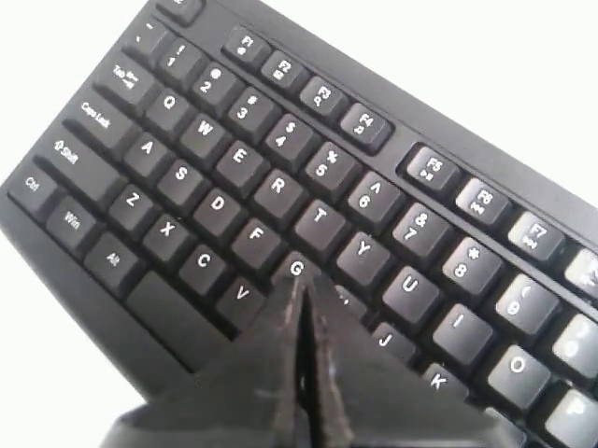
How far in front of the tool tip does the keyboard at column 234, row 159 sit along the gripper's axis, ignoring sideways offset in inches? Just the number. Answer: 2.6
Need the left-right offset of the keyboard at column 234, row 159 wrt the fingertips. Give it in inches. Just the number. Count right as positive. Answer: -1.0
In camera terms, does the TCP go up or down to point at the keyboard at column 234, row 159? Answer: up
